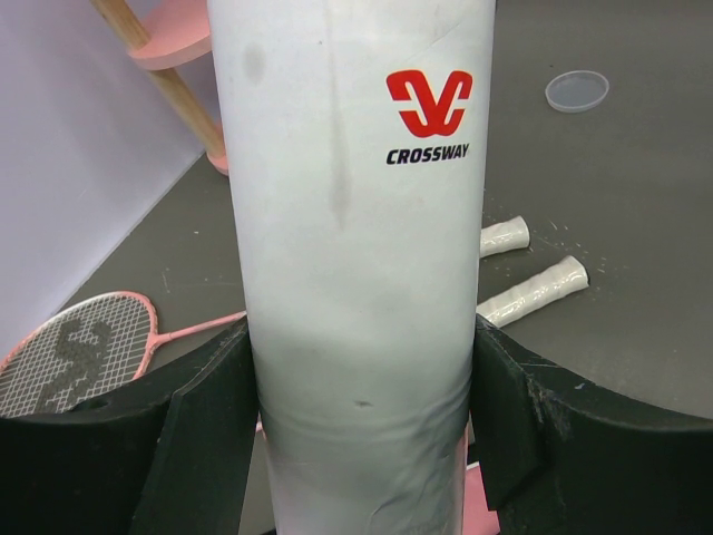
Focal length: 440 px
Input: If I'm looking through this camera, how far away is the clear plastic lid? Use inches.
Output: 19.9 inches
